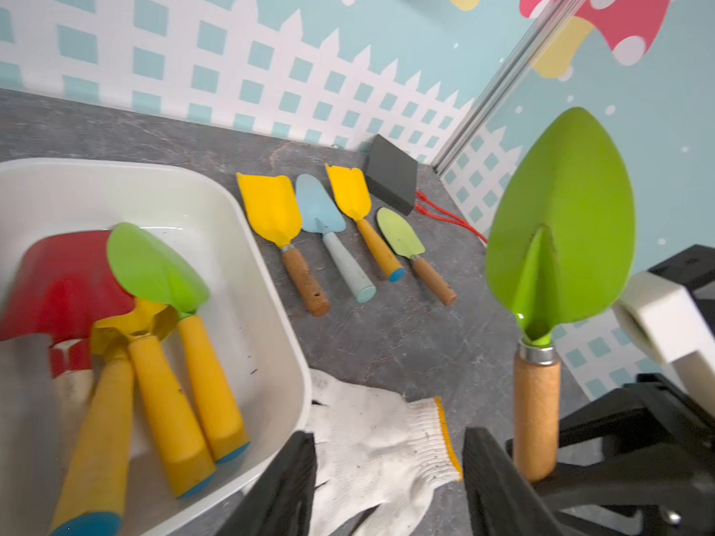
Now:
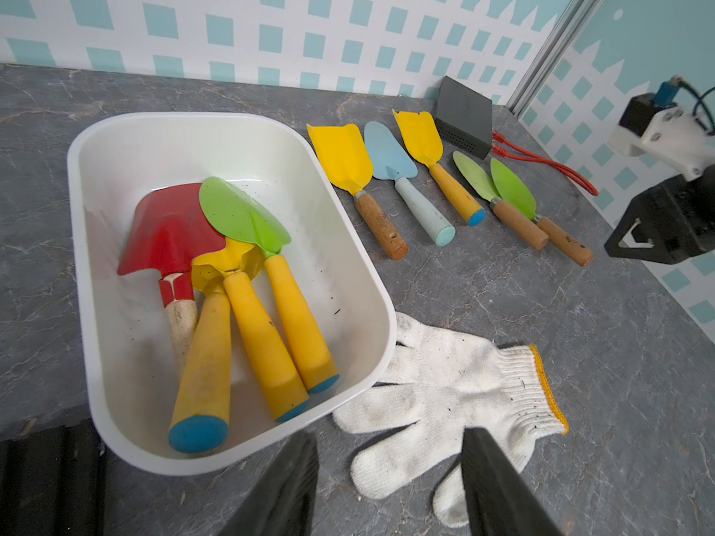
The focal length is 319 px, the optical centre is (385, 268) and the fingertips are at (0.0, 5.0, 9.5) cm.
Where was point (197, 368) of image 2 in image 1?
[90, 454]
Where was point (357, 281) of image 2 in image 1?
[274, 341]
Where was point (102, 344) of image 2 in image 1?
out of view
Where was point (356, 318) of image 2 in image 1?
[272, 378]
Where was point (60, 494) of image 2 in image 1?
out of view
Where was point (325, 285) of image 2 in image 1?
[243, 343]
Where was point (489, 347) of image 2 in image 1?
[399, 401]
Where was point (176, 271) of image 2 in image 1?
[71, 337]
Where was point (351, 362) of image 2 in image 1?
[265, 425]
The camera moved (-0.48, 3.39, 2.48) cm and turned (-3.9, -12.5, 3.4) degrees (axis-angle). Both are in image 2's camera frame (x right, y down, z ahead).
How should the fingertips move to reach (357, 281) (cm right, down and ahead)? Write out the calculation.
Match in image 1: (274, 341)
Lens distortion: small, but non-square pixels can throw off triangulation
Depth by eye: about 24.3 cm
Right of the camera = (x - centre x) * depth / focal length = (357 - 385) * 24.3 / 319 = -2.1 cm
Down from the camera = (y - centre y) * depth / focal length = (281 - 268) * 24.3 / 319 = 1.0 cm
Offset = (right, down, depth) - fingertips = (-2.1, 1.0, 24.3) - (0.0, 5.0, 9.5) = (-2.1, -4.0, 14.8) cm
Between the fingers? no
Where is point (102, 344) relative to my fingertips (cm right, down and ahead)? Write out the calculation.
Match in image 1: out of view, so can't triangulate
Depth by eye: about 15.8 cm
Right of the camera: about -14.1 cm
Down from the camera: about 3.5 cm
Offset = (right, down, depth) - fingertips = (-14.1, 3.5, 15.8) - (0.0, 5.0, 9.5) = (-14.1, -1.5, 6.3) cm
Between the fingers? no
